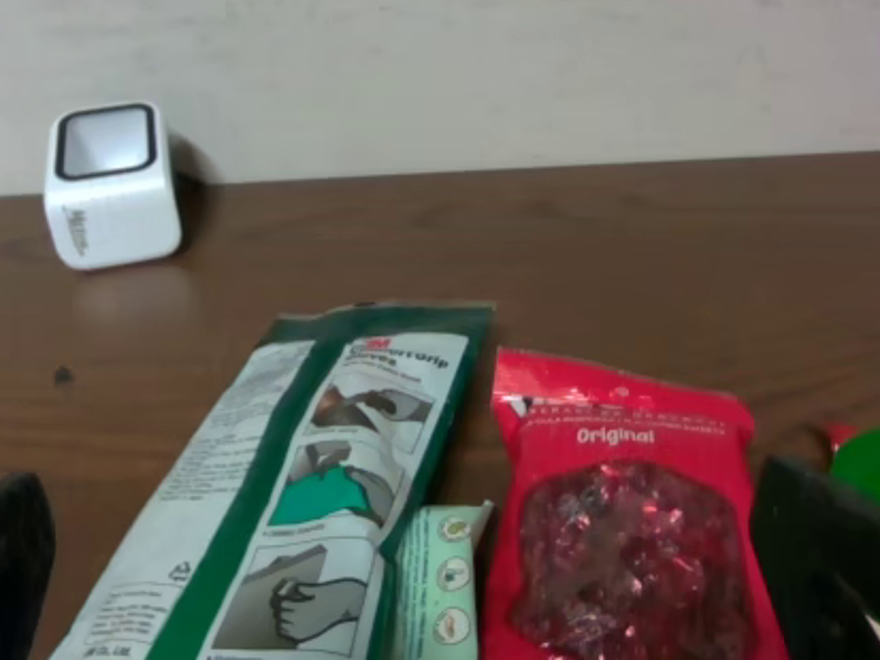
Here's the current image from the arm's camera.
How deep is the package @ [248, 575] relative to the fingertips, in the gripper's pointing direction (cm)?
About 10.3 cm.

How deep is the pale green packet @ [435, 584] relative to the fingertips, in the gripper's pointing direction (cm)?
About 10.1 cm.

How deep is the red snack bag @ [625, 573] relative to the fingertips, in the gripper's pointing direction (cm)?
About 10.1 cm.

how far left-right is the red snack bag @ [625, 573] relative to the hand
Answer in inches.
Around 3.2 in to the right.

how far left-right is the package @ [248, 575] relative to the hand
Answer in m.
Maybe 0.050 m to the left.

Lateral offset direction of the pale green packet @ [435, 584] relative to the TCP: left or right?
Right!

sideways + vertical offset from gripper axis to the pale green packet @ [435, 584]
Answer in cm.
It's 1.5 cm to the right and 12.6 cm down.

